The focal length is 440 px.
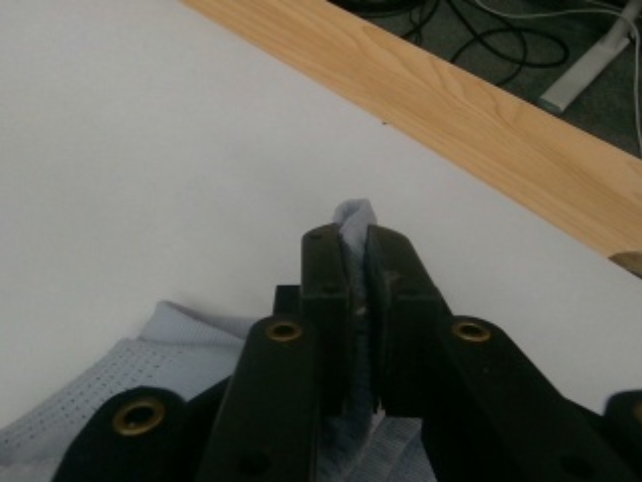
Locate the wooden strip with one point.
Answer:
[526,129]

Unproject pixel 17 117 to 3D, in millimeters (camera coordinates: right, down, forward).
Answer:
(-165, -67, 230)

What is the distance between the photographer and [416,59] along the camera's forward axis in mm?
304

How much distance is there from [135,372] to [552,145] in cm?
25.7

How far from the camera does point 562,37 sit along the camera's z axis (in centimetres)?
140.1

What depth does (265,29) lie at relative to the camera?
0.315m

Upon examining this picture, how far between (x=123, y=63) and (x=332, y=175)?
0.150 meters

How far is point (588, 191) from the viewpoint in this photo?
248 millimetres

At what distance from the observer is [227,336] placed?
6.51 inches

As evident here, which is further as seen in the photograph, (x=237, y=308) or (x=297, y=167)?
(x=297, y=167)

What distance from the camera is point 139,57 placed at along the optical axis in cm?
26.2

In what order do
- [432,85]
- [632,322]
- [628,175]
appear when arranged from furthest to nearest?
[432,85] > [628,175] > [632,322]

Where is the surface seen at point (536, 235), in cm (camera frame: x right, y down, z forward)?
(10.1, -0.2, 20.6)

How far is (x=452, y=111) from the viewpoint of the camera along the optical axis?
0.277 metres

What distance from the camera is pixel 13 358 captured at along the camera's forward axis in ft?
0.533

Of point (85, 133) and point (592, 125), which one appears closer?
point (85, 133)

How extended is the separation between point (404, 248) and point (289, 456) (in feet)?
0.190

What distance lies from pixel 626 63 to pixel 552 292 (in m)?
1.520
